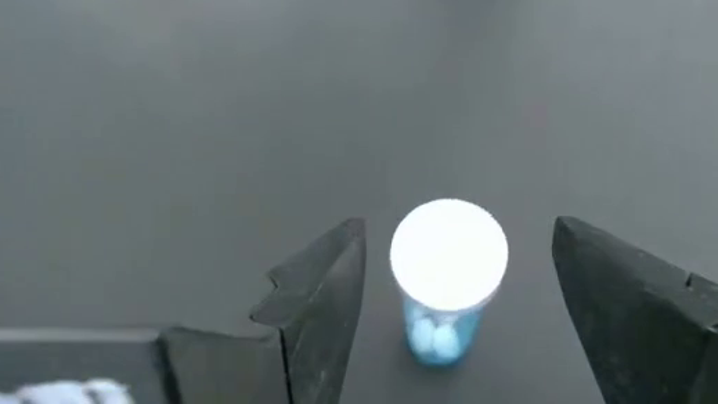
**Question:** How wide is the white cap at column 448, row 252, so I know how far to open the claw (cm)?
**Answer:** 2.7 cm

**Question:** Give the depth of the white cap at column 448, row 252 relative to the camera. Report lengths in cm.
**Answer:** 10.4 cm

